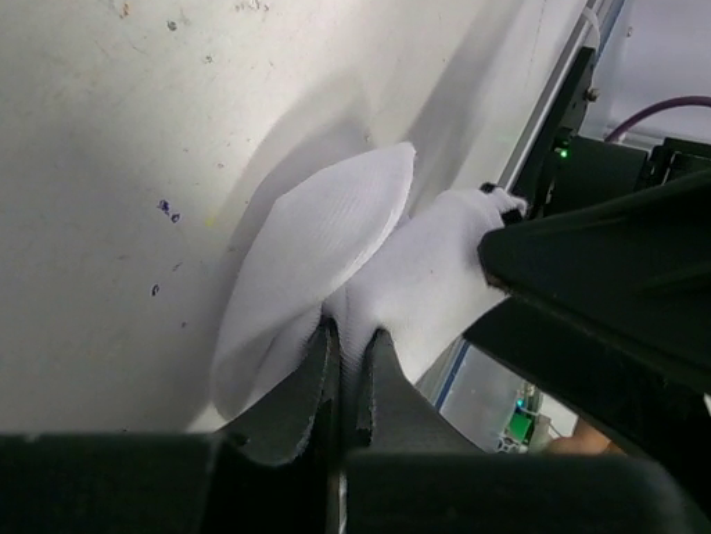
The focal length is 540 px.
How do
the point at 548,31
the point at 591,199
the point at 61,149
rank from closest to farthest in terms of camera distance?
the point at 61,149
the point at 548,31
the point at 591,199

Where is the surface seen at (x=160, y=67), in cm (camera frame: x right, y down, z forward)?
(-3.3, -3.4, 9.5)

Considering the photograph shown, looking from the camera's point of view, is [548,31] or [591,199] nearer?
[548,31]

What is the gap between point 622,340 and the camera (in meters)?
0.13

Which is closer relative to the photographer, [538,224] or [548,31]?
[538,224]

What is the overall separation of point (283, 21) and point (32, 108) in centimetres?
5.8

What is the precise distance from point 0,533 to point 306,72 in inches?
4.59

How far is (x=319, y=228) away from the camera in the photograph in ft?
0.43

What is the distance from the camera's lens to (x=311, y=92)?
0.437 feet

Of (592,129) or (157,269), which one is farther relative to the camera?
(592,129)

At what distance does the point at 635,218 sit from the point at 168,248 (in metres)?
0.12

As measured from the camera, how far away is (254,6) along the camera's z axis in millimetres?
109

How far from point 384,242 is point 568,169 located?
0.24 meters

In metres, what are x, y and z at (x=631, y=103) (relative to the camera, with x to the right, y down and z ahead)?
(0.337, -0.200, 0.646)

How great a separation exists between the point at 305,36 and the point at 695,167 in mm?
276

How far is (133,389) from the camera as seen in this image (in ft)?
0.37

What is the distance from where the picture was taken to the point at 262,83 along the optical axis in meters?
0.12

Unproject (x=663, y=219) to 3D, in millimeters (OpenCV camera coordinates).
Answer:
(81, -12, 139)

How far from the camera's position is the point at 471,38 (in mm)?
211

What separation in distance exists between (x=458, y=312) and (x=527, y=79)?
0.637ft

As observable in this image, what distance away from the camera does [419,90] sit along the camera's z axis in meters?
0.18

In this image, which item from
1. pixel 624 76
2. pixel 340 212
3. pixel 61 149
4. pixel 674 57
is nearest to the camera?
pixel 61 149

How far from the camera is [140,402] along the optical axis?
116 millimetres
